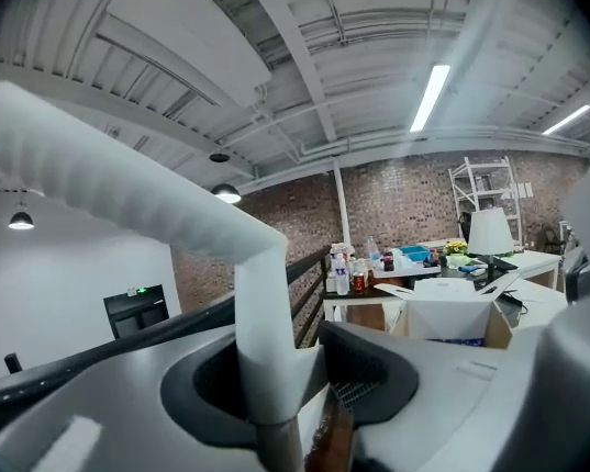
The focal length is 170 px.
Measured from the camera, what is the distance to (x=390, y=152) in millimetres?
2708

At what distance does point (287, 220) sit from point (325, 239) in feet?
2.979

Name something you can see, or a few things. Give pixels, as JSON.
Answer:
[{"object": "handle", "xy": [153, 204]}]

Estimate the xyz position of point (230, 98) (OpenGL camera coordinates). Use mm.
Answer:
(-739, 1645, -1547)

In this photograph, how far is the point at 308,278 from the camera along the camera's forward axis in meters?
3.358

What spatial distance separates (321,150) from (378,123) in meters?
1.186

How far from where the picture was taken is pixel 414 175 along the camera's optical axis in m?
2.610

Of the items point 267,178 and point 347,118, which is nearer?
point 347,118

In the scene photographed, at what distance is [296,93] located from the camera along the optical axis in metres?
1.808

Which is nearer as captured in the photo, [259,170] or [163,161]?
[163,161]

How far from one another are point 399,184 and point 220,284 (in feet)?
15.623

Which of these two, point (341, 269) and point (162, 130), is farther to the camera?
point (162, 130)

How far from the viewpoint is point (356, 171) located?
2.983 meters

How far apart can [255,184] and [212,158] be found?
163.6 cm

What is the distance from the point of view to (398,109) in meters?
2.085

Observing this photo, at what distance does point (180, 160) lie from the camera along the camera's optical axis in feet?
8.953

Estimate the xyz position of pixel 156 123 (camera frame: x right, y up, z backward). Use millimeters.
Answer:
(-1718, 1456, -1456)

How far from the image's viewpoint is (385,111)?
7.118 ft
